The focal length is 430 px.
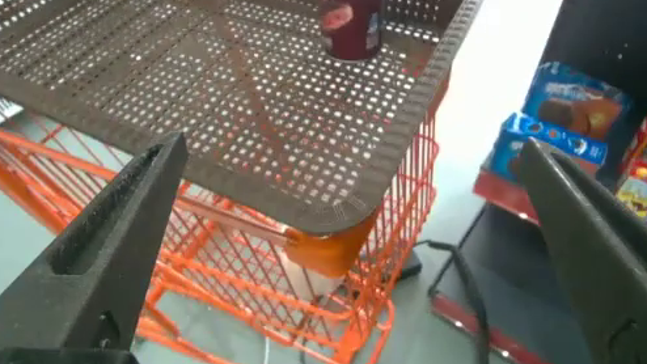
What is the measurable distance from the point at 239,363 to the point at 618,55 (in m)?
1.050

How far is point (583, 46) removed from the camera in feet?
2.352

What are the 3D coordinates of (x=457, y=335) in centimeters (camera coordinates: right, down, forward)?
(31.5, 36.1, 103.3)

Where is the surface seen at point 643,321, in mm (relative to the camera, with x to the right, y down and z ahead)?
(58, 25, 80)

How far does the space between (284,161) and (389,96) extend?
133 mm

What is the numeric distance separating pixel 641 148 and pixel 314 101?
1.846ft

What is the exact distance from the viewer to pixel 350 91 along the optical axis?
0.448m

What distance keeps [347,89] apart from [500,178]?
386 mm

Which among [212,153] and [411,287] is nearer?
[212,153]

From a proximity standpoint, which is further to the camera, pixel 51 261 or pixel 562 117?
pixel 562 117

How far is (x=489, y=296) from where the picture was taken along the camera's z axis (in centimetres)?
103.1

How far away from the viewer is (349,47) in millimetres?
463

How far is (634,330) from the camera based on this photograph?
0.271 ft

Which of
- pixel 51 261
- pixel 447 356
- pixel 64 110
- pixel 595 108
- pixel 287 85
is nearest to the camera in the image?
pixel 51 261

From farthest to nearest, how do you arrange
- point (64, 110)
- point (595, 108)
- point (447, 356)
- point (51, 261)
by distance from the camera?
1. point (447, 356)
2. point (595, 108)
3. point (64, 110)
4. point (51, 261)

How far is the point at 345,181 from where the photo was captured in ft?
1.233

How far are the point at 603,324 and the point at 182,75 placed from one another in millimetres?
460

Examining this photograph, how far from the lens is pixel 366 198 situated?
26.8 cm

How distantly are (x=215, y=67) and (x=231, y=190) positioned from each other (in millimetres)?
240

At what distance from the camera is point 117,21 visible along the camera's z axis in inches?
21.20

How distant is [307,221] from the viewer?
0.260m

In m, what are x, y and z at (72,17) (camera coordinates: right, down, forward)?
(-0.323, -0.212, 0.547)

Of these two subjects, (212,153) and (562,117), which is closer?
(212,153)
